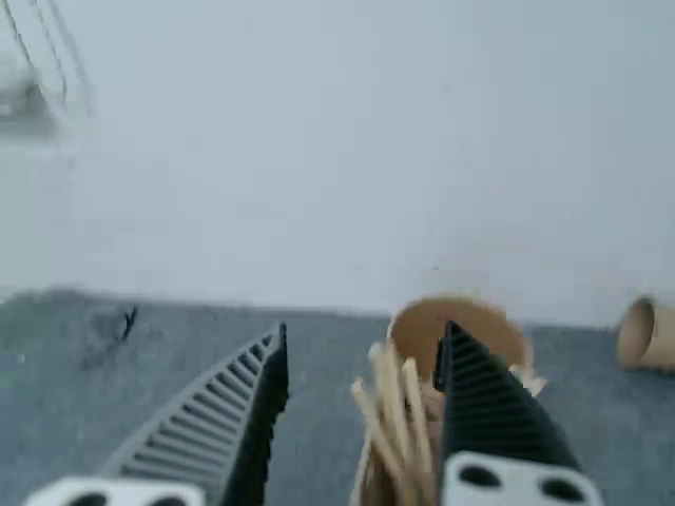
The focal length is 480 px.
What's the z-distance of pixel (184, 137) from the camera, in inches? 17.3 in.
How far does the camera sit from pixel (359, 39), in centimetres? 36.2 cm.
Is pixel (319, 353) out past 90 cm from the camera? No.
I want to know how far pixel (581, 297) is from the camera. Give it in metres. 0.469 m.
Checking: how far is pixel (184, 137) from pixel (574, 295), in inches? 15.8 in.
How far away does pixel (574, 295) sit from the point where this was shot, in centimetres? 46.9 cm.
